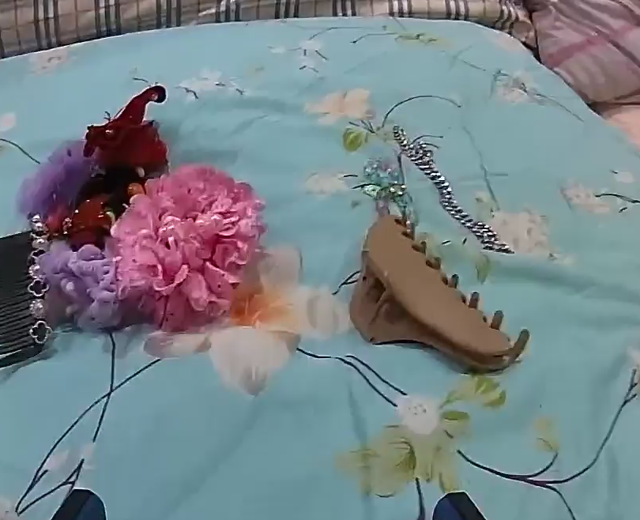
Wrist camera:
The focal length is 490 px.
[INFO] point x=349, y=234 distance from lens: 30.6 centimetres
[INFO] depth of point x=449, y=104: 43.8 centimetres
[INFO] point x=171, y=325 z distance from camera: 24.3 centimetres
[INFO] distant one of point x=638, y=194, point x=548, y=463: point x=638, y=194
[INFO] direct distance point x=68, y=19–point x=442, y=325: 57.9 centimetres
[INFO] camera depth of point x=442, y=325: 22.1 centimetres
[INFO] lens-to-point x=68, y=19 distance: 50.9 centimetres
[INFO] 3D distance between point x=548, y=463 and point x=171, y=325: 19.6 centimetres
